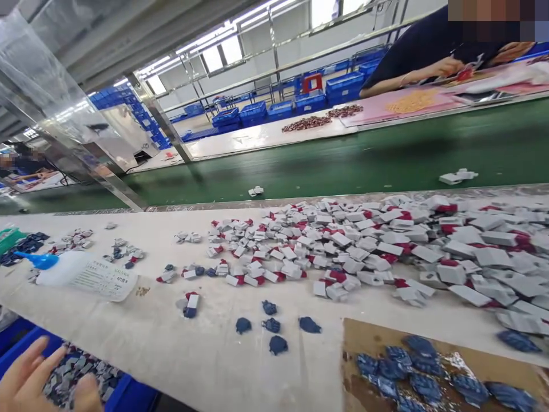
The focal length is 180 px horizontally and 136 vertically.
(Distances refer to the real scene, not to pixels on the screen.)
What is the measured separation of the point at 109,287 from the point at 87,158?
16.03 inches

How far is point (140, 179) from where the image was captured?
890 mm

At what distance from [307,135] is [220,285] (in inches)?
29.31

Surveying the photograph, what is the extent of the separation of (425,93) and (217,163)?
0.84 meters

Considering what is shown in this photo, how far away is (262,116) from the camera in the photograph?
135.14 inches

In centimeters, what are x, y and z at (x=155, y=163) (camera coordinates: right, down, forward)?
(-70.3, -34.4, 94.0)

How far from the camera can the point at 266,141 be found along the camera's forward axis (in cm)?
80.0

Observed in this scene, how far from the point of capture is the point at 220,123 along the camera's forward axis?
126.39 inches

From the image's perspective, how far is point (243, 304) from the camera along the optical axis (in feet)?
0.90

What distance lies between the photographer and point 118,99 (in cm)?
204.8

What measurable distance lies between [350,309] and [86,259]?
39.9cm

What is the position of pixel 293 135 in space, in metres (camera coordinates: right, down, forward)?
(0.066, -0.377, 0.796)

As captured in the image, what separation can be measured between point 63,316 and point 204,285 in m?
0.32

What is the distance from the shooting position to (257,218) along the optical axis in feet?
1.34

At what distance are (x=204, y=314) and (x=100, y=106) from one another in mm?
3724

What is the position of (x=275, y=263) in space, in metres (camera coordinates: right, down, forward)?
(-0.001, 0.124, 0.306)

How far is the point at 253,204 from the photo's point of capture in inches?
18.56

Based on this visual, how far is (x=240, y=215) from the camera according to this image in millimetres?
426
